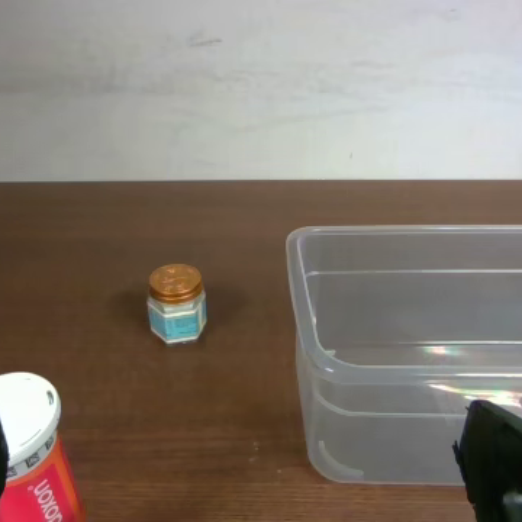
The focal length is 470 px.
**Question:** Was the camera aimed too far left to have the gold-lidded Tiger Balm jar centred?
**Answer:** No.

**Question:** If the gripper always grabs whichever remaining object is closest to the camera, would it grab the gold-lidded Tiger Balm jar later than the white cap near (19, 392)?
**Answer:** Yes.

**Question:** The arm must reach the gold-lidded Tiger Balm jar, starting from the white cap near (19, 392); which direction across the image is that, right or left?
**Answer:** Right.

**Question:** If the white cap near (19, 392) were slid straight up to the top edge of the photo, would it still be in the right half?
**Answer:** No.

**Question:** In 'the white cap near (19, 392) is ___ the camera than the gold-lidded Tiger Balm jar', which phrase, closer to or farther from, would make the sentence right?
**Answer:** Closer to.

